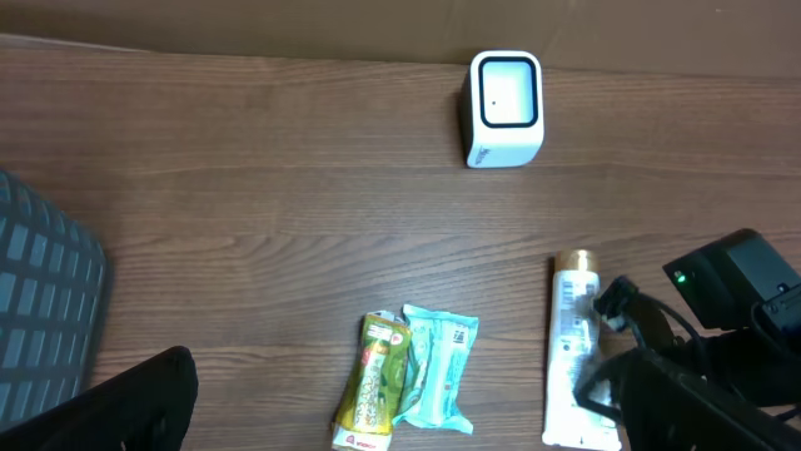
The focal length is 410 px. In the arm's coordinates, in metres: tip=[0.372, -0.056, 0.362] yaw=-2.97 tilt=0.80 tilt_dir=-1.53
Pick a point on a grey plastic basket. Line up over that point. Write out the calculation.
Grey plastic basket: pixel (54, 263)
Where the gripper would land: (355, 366)
Offset right in the image ≈ -0.252 m
Offset up in the image ≈ 0.076 m
Image right, in the arm's axes = (cos(yaw), sin(yaw)) = (cos(-2.97), sin(-2.97)) = (-0.985, -0.171)
Image up, in the arm's axes = (-sin(yaw), cos(yaw)) = (0.171, -0.985)
Move = offset right × image right + offset up × image up = -0.252 × (-0.985, -0.171) + 0.076 × (0.171, -0.985) = (0.261, -0.032) m
Goal = tip + move = (0.372, -0.056) + (0.261, -0.032) = (0.633, -0.088) m
Length of the move = √(0.261² + (-0.032)²) = 0.263 m
Lined up before the move (within 0.02 m)? 0.263 ≥ 0.02, so no
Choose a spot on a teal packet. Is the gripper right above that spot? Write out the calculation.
Teal packet: pixel (443, 331)
Where the gripper would land: (355, 366)
Offset right in the image ≈ 0.094 m
Offset up in the image ≈ 0.038 m
Image right, in the arm's axes = (cos(yaw), sin(yaw)) = (cos(-2.97), sin(-2.97)) = (-0.985, -0.171)
Image up, in the arm's axes = (-sin(yaw), cos(yaw)) = (0.171, -0.985)
Move = offset right × image right + offset up × image up = 0.094 × (-0.985, -0.171) + 0.038 × (0.171, -0.985) = (-0.086, -0.054) m
Goal = tip + move = (0.372, -0.056) + (-0.086, -0.054) = (0.286, -0.110) m
Length of the move = √((-0.086)² + (-0.054)²) = 0.102 m
Lined up (within 0.02 m)? 0.102 ≥ 0.02, so no
